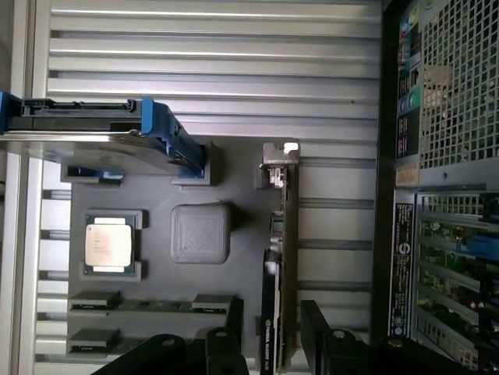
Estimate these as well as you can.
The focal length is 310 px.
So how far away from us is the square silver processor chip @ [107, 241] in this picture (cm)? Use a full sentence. From the viewpoint of this photo, the square silver processor chip @ [107, 241] is 27.5 centimetres away.
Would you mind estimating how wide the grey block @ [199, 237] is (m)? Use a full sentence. From the image, the width of the grey block @ [199, 237] is estimated at 0.029 metres.
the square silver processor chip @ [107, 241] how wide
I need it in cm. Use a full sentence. From the image, the width of the square silver processor chip @ [107, 241] is estimated at 4.3 centimetres.
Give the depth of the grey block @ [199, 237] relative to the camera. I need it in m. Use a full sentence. Relative to the camera, the grey block @ [199, 237] sits at a depth of 0.149 metres.
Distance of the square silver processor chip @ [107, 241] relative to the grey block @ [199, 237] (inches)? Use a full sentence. From the grey block @ [199, 237] to the square silver processor chip @ [107, 241] it is 6.5 inches.
